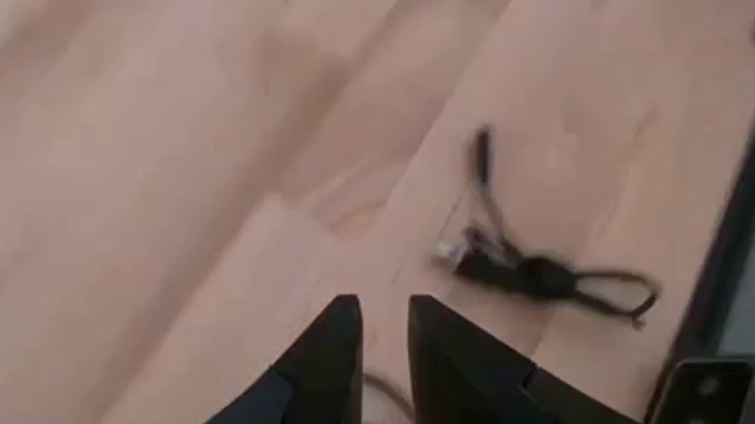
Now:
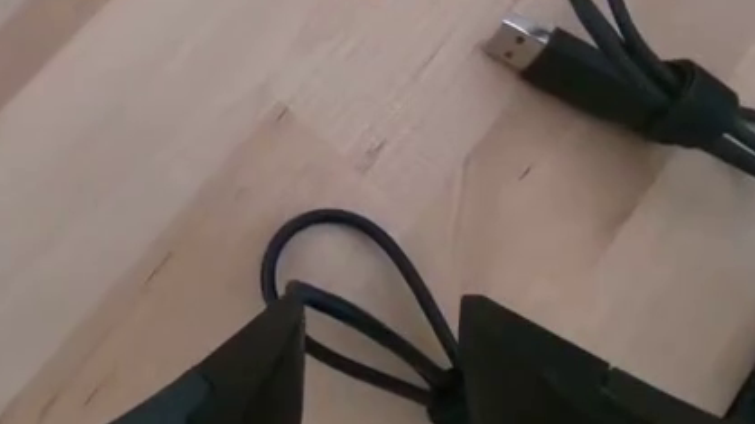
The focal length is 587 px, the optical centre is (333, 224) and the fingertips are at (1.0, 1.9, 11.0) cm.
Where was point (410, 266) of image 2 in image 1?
[404, 402]
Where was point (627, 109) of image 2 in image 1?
[517, 287]
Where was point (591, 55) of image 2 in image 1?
[494, 252]
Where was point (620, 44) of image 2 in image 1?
[505, 249]
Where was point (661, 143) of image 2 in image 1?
[547, 300]
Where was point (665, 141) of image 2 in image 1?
[550, 296]
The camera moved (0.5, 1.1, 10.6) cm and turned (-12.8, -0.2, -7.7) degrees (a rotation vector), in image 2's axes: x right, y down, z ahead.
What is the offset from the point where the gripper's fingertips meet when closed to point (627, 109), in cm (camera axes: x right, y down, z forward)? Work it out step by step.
Match in image 1: (517, 287)
Lens distortion: small
Corrected for the turn = (517, 287) rotated by (12.8, 0.2, 7.7) degrees = (517, 180)
Disparity in x = 517 - 627 = -110 px
Pixels from centre = 517 - 333 = 184 px
Depth = (focal length * move right - pixels from centre * move ahead) / disparity = (587 * 0.5 - 184 * 10.6) / (-110) = (293.5 - 1950.4) / (-110) = -1656.9 / (-110) = 15.1 cm
Right of the camera = (x - centre x) * depth / focal length = (627 - 333) * 15.1 / 587 = 7.6 cm
Down from the camera = (y - centre y) * depth / focal length = (109 - 224) * 15.1 / 587 = -3.0 cm
Offset = (right, down, depth) - fingertips = (7.6, -3.0, 15.1) - (1.0, 1.9, 11.0) = (6.6, -4.9, 4.1) cm
Would closing now pinch that exact spot? no
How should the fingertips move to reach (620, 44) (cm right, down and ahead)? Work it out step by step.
Match in image 1: (505, 249)
Lens distortion: small
Corrected for the turn = (505, 249) rotated by (12.8, 0.2, 7.7) degrees = (513, 141)
Disparity in x = 513 - 620 = -107 px
Pixels from centre = 513 - 333 = 180 px
Depth = (focal length * move right - pixels from centre * move ahead) / disparity = (587 * 0.5 - 180 * 10.6) / (-107) = (293.5 - 1908) / (-107) = -1614.5 / (-107) = 15.1 cm
Right of the camera = (x - centre x) * depth / focal length = (620 - 333) * 15.1 / 587 = 7.4 cm
Down from the camera = (y - centre y) * depth / focal length = (44 - 224) * 15.1 / 587 = -4.6 cm
Offset = (right, down, depth) - fingertips = (7.4, -4.6, 15.1) - (1.0, 1.9, 11.0) = (6.4, -6.5, 4.1) cm
Would closing now pinch that exact spot? no
